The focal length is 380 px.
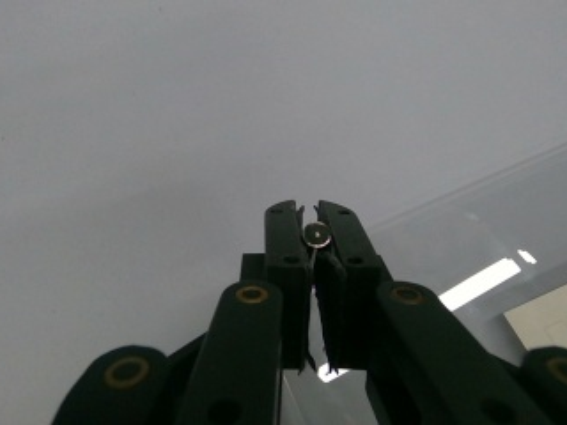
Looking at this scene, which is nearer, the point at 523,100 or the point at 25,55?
the point at 25,55

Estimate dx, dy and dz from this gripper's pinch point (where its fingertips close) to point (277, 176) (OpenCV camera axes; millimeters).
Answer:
(-8, -21, 45)

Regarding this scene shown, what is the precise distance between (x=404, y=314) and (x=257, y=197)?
94mm

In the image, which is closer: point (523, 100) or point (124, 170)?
point (124, 170)

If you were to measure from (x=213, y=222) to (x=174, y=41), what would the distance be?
0.088 metres

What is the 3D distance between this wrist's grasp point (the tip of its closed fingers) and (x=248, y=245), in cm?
4.0

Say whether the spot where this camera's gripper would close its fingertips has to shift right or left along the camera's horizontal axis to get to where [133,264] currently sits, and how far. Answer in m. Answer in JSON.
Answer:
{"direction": "left", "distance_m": 0.061}

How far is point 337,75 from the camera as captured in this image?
17.7cm

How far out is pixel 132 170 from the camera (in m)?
0.151

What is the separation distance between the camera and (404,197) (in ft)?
0.529

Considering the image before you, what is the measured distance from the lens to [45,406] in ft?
0.399

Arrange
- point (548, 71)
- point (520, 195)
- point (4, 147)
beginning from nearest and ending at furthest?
point (4, 147), point (520, 195), point (548, 71)

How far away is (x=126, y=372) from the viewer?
0.184 feet

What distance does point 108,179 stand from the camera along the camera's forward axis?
14.8 cm

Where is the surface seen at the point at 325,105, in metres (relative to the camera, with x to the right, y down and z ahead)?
(0.018, -0.047, 0.171)

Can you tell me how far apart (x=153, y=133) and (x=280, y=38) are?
2.98 inches

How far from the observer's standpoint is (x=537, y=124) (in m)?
0.181

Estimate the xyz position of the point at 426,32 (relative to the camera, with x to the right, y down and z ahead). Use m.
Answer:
(0.070, -0.088, 0.191)

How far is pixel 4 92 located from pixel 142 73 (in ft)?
0.188

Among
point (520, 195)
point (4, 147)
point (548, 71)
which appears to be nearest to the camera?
point (4, 147)

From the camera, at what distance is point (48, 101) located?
155mm

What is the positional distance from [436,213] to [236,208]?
0.082 metres

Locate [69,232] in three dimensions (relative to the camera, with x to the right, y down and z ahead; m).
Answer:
(-0.080, 0.008, 0.140)

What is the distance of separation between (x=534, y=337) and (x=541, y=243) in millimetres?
39

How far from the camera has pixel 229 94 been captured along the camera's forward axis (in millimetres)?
167

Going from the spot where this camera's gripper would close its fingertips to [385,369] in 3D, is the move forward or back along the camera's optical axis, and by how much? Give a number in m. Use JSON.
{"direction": "back", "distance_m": 0.040}

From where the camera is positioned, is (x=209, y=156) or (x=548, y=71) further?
(x=548, y=71)
